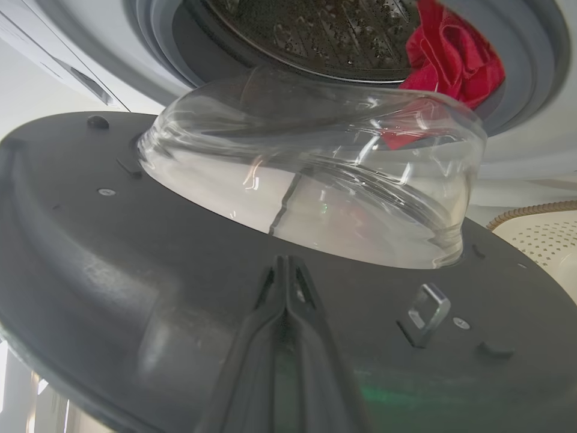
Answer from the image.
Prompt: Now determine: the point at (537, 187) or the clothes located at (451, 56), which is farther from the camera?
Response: point at (537, 187)

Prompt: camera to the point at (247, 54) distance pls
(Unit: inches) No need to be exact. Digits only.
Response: 13

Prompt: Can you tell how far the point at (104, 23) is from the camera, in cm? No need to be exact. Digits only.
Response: 19

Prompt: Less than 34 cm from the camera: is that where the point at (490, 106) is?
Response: yes

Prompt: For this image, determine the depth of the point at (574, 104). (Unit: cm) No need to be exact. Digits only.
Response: 18

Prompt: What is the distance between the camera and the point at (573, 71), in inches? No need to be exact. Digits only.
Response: 6

